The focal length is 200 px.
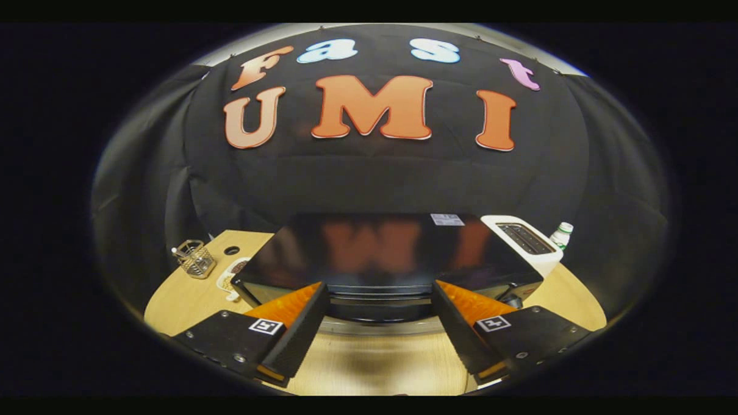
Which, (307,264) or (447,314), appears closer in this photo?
(447,314)

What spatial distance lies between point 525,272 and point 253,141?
0.751 metres

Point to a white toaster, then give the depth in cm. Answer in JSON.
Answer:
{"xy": [524, 242], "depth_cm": 33.4}

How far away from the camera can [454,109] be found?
1.486 feet

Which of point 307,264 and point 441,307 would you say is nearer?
point 441,307

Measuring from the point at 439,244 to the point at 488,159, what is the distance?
43.2 centimetres

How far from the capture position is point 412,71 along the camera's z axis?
1.358 feet

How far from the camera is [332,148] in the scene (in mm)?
535

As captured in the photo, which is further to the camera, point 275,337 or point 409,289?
point 409,289

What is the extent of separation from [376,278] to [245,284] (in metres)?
0.138

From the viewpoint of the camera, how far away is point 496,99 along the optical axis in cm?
41.7

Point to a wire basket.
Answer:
(195,258)

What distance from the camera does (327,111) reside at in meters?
0.486

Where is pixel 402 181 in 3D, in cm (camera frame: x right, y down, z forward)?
(9.4, -8.4, 55.9)

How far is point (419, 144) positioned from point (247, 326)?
0.551 metres

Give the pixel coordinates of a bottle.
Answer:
[562, 234]

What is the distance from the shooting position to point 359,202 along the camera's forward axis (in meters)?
0.595

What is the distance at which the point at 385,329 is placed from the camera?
26.0cm

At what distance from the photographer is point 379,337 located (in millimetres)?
268

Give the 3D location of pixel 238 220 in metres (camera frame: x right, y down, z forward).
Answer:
(-0.527, 0.053, 0.678)

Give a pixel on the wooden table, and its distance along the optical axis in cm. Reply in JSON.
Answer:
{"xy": [375, 362], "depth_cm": 21.6}
